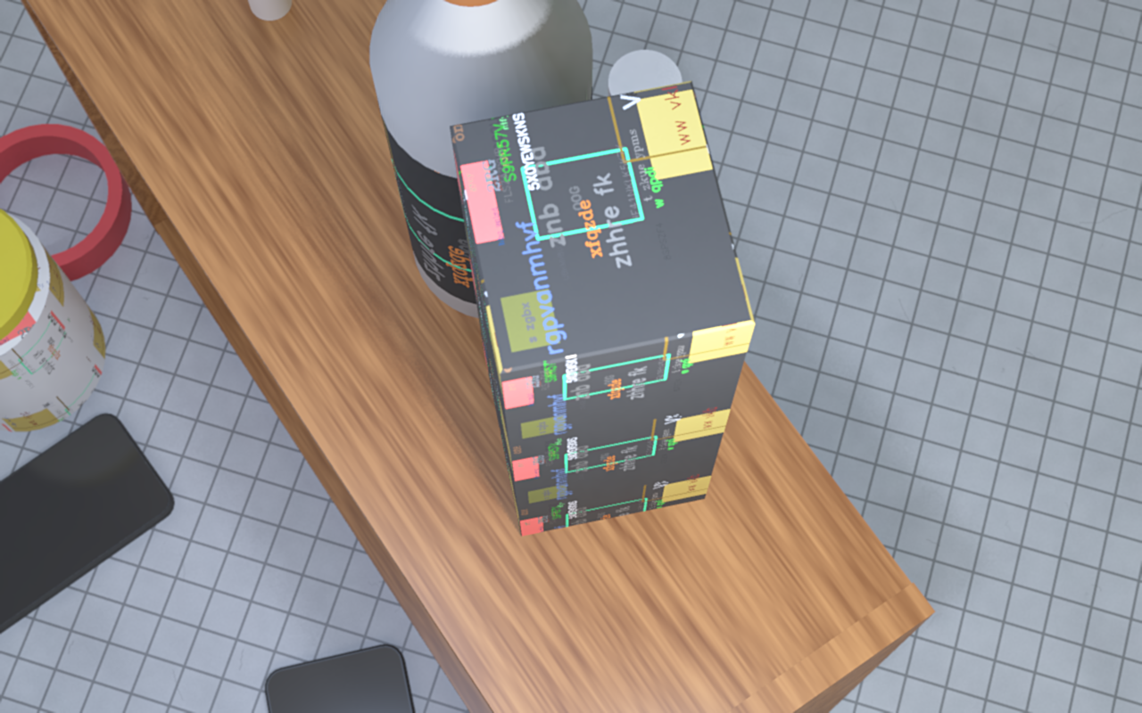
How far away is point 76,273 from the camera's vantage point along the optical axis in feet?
3.245

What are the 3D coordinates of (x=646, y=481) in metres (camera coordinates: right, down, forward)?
(0.026, 0.043, 0.592)

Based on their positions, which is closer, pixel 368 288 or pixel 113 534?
pixel 368 288

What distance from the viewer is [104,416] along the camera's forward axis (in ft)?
3.153

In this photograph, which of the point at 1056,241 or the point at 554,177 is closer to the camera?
the point at 554,177

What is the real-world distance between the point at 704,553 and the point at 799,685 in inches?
2.28

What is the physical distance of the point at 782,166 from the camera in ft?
3.344

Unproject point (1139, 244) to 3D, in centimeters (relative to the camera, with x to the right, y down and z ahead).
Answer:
(33.1, -6.5, 100.2)

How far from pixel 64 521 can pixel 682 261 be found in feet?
1.904

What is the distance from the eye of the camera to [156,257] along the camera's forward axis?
100.1 centimetres

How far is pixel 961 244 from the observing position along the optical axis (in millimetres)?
1003

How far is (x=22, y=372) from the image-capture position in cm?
88.7

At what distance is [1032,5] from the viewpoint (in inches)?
41.50

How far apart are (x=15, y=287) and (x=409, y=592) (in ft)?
0.844

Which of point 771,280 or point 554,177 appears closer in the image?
point 554,177

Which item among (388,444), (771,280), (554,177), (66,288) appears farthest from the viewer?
(771,280)

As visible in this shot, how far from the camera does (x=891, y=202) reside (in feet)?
3.318

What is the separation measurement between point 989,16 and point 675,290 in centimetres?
66.2

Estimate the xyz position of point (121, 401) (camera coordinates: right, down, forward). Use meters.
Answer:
(-0.253, 0.025, 0.973)

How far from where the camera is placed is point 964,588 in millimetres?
936

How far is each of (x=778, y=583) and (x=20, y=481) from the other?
1.633 ft

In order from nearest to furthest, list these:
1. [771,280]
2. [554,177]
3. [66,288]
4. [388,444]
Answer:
[554,177]
[388,444]
[66,288]
[771,280]

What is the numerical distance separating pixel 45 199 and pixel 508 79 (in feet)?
1.926
